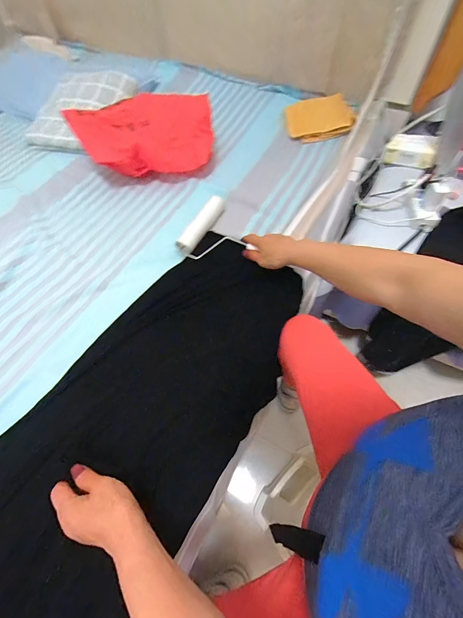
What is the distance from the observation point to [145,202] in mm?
714

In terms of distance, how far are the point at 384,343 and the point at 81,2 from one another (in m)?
2.02

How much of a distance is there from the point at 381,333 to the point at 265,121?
1.00 metres

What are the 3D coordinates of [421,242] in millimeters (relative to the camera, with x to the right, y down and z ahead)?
(491, -171, 693)

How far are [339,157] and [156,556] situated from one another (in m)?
1.01

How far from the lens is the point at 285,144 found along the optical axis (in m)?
0.84

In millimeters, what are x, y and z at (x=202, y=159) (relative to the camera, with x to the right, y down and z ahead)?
(-80, -416, 748)

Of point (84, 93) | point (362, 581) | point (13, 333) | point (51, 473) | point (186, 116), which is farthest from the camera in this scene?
point (84, 93)

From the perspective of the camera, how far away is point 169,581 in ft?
0.84

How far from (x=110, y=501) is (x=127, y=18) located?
74.54 inches

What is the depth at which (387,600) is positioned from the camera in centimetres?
17.9

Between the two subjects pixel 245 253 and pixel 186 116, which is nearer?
pixel 245 253

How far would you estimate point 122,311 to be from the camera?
0.56 m

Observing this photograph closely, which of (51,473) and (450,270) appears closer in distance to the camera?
(450,270)

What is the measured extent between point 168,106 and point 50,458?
0.82 meters

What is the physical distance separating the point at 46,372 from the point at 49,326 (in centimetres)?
9.4

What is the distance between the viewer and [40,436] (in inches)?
17.34

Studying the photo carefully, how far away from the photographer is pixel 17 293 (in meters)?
0.55

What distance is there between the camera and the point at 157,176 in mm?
744

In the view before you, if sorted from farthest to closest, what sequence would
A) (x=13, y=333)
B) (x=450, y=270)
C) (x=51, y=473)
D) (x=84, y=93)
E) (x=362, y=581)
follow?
(x=84, y=93), (x=13, y=333), (x=51, y=473), (x=450, y=270), (x=362, y=581)

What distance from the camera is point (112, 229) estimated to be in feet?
2.20

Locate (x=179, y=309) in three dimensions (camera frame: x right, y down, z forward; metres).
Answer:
(-0.114, 0.002, 0.585)

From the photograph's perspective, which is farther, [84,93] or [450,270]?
[84,93]
